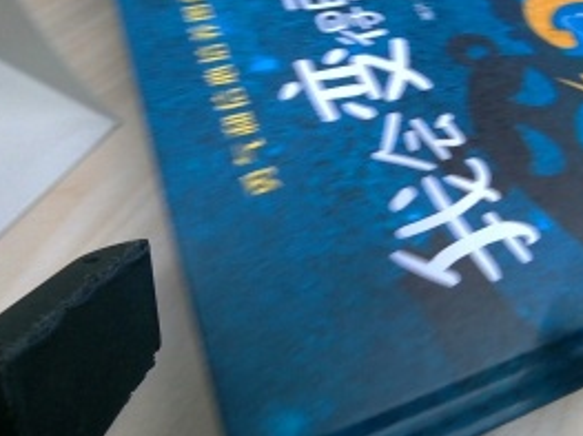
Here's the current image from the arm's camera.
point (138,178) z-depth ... 6.5 inches
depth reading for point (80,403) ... 2.6 inches
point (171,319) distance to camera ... 5.5 inches
